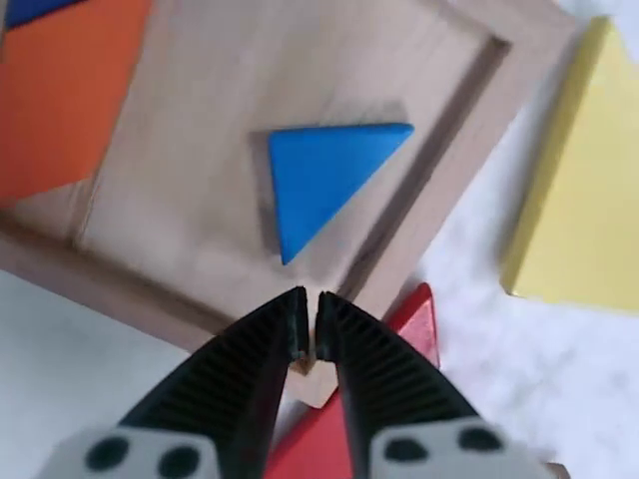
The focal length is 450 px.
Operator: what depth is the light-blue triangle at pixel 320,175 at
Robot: about 11.4 centimeters
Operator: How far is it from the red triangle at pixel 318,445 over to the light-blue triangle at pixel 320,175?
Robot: about 9.2 centimeters
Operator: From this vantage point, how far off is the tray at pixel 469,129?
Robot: about 11.0 centimeters
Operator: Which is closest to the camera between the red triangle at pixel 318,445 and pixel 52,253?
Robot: pixel 52,253
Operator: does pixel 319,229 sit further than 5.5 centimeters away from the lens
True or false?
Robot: true
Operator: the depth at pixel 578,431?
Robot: about 15.4 centimeters
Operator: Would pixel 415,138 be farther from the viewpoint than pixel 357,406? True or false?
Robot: true
